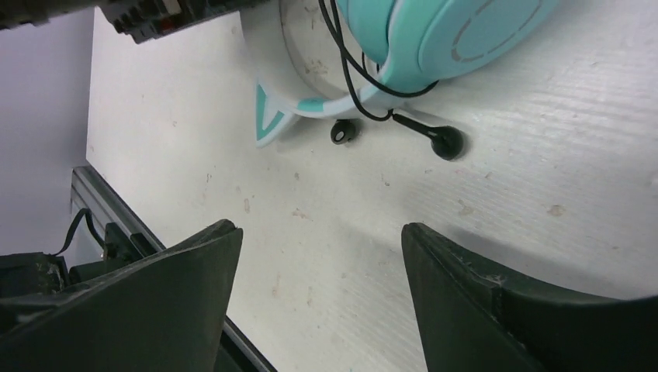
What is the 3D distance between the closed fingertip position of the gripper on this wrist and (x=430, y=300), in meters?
0.057

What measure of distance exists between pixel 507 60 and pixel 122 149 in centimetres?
46.8

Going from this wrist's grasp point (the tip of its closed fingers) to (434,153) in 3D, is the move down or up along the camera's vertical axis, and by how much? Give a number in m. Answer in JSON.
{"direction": "up", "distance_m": 0.035}

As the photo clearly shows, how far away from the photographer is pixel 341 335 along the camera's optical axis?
217 mm

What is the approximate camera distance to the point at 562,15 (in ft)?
0.440

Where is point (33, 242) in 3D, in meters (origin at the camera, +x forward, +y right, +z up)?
(0.596, -0.525, -0.103)

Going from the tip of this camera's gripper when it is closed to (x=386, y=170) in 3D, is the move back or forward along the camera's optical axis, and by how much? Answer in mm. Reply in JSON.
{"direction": "forward", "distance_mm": 41}

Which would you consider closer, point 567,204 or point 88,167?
point 567,204

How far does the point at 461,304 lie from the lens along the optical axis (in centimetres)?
8.5

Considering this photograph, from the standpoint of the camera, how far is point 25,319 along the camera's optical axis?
45mm

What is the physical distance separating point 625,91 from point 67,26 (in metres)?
0.670

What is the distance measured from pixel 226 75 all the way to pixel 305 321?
0.680ft

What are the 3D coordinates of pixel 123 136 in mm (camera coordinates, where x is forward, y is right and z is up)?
(443, -269, 66)

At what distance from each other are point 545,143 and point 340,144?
10.7 centimetres

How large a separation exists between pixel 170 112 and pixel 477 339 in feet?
1.186

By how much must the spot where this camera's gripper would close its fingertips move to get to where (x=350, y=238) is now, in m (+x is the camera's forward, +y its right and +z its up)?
(0.060, 0.018, -0.014)

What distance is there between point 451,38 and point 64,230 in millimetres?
748

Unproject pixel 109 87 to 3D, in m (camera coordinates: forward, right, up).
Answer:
(0.468, -0.304, 0.137)

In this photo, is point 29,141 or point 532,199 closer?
point 532,199

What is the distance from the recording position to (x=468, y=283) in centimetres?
8.2

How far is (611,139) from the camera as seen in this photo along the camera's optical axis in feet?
0.414

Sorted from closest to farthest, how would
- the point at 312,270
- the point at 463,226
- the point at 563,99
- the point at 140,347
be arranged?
the point at 140,347 < the point at 563,99 < the point at 463,226 < the point at 312,270

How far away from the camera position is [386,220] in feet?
0.629

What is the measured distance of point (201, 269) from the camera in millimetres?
104

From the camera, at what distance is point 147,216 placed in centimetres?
40.8

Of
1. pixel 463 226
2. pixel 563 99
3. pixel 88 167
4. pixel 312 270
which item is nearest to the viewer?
pixel 563 99

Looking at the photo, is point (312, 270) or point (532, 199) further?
point (312, 270)
